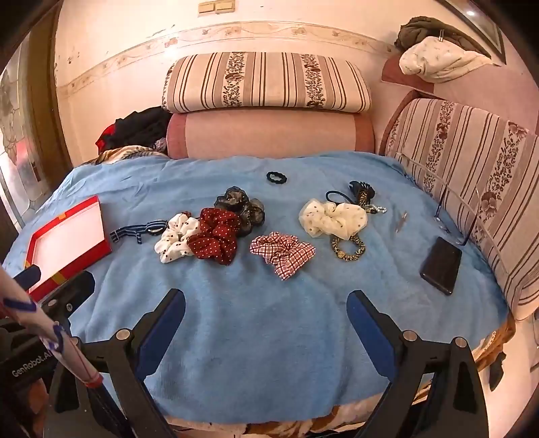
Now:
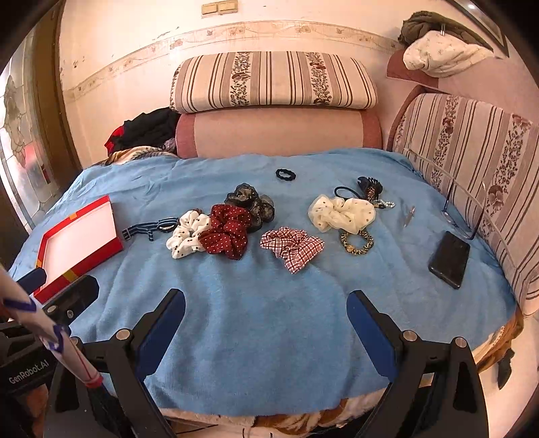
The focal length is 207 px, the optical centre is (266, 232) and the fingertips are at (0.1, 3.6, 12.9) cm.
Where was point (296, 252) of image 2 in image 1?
[287, 258]
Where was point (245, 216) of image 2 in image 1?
[235, 220]
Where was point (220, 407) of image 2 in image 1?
[211, 415]
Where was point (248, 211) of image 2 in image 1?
[238, 215]
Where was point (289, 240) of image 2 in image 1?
[279, 246]
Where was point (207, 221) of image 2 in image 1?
[196, 225]
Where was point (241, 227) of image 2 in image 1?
[231, 231]
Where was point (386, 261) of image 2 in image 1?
[378, 268]
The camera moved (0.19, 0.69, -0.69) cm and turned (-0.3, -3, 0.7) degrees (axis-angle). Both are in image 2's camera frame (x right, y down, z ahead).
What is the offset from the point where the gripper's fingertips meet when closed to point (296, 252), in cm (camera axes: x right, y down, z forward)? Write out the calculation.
Match in image 1: (287, 258)
Lens distortion: small
Corrected for the turn = (287, 258) rotated by (0.3, 3, -0.7) degrees = (298, 257)
Shift in y = 257 - 252 = 5 px, too small to triangulate
Depth ≈ 30.2 cm
Right of the camera = (x - centre x) * depth / focal length = (296 - 266) * 30.2 / 207 = 4.4 cm
Down from the camera = (y - centre y) * depth / focal length = (252 - 232) * 30.2 / 207 = 2.9 cm
Offset = (right, down, depth) - fingertips = (4.4, 2.9, 30.2) - (0.1, 3.6, 12.9) = (4.3, -0.7, 17.3) cm
Would closing now pinch that exact spot? no
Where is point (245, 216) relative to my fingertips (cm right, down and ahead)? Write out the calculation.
Match in image 1: (235, 220)
Lens distortion: small
Corrected for the turn = (235, 220) rotated by (0.3, 3, -0.7) degrees = (246, 219)
Shift in y = 219 - 216 = 3 px, too small to triangulate
Depth ≈ 34.6 cm
Right of the camera ≈ -3.4 cm
Down from the camera ≈ -2.8 cm
Offset = (right, down, depth) - fingertips = (-3.4, -2.8, 34.6) - (0.1, 3.6, 12.9) = (-3.5, -6.4, 21.7) cm
Would closing now pinch that exact spot? no
